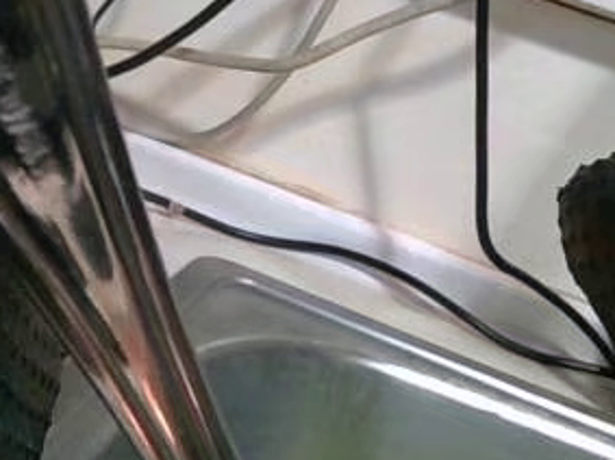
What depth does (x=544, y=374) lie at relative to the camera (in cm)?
51.1

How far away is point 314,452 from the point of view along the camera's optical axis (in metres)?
0.448

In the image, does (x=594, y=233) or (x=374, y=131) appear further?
(x=374, y=131)

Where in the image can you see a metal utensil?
(7, 139)

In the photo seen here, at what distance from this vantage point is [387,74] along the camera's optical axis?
53.2 cm

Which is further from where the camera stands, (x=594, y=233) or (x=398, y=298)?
(x=398, y=298)

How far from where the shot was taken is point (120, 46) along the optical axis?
20.40 inches

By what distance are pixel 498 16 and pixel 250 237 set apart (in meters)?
0.202

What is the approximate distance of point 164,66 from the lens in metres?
0.552

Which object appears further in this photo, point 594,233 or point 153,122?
point 153,122

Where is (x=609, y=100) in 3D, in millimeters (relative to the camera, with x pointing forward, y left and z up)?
(511, -179, 77)

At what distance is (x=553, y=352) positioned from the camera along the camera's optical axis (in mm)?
530

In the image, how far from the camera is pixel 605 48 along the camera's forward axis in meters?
0.503

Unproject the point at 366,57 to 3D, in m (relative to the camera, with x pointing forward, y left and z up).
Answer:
(0.530, -0.036, 0.107)

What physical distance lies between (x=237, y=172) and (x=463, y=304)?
0.536 feet

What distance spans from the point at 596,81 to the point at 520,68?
45mm

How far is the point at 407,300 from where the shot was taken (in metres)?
0.540

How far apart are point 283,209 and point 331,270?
4.9cm
